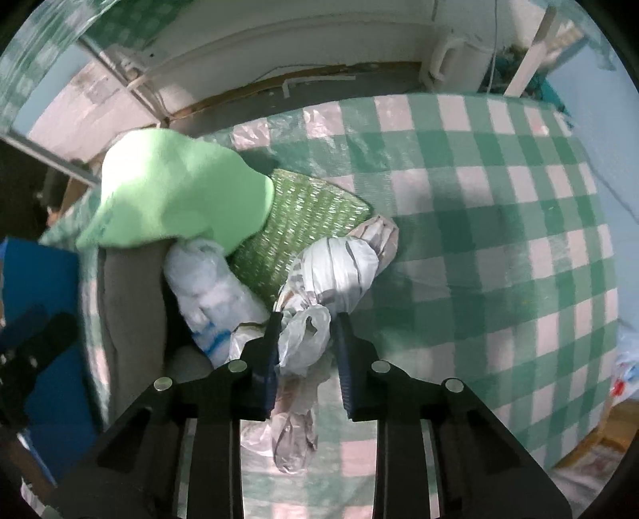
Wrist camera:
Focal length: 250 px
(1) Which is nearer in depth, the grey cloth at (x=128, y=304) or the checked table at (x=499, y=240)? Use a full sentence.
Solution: In this photo, of the grey cloth at (x=128, y=304) and the checked table at (x=499, y=240), the one closer to the camera is the grey cloth.
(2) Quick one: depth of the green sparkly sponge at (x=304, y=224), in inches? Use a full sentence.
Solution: Seen from the camera, the green sparkly sponge at (x=304, y=224) lies at a depth of 6.5 in.
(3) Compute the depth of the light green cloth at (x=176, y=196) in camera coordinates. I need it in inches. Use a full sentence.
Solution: The z-distance from the camera to the light green cloth at (x=176, y=196) is 4.2 in.
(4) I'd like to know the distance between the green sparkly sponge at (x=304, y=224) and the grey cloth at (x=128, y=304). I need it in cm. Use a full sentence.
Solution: Between the green sparkly sponge at (x=304, y=224) and the grey cloth at (x=128, y=304), the distance is 11.9 cm.
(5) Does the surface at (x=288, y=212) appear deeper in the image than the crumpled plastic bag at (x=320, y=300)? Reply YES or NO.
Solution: YES
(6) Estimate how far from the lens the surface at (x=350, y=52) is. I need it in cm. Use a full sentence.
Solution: The distance between the lens and the surface at (x=350, y=52) is 52.5 cm.
